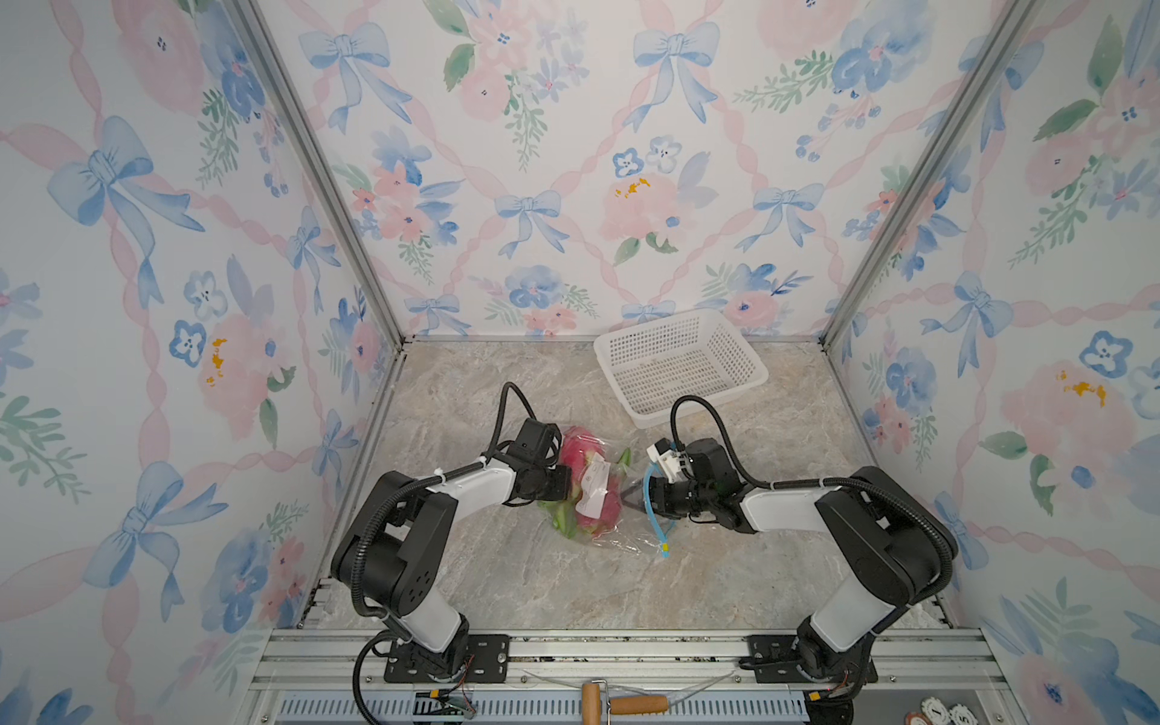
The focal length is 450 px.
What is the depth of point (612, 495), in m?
0.84
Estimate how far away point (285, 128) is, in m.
0.81
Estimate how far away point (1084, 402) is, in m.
0.61
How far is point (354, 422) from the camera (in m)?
1.07
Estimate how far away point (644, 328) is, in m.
1.12
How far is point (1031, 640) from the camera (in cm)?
69.7
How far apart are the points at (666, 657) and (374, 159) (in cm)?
107.4
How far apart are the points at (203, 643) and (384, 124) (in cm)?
89.2
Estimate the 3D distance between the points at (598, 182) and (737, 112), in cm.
28.9
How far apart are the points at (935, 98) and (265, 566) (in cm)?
142.5
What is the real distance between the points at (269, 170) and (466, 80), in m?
0.38
